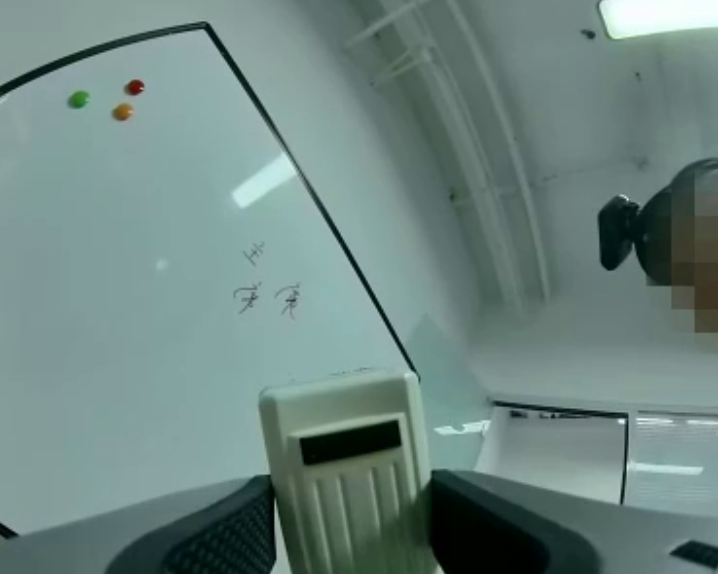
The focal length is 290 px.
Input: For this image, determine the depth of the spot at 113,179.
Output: Roughly 38.9 cm from the viewpoint.
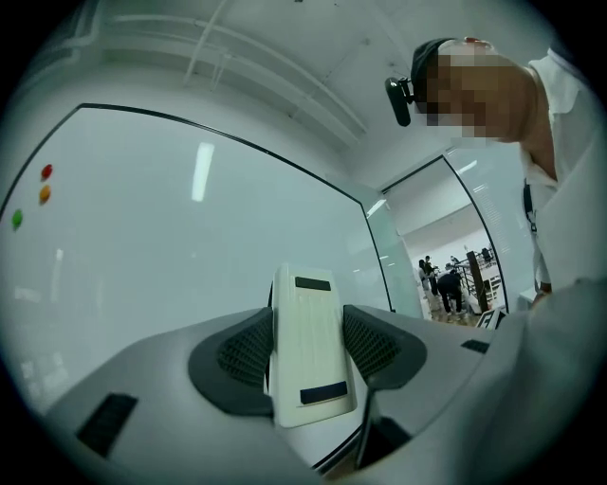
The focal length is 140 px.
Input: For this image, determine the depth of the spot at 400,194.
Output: Roughly 282.4 cm from the viewpoint.
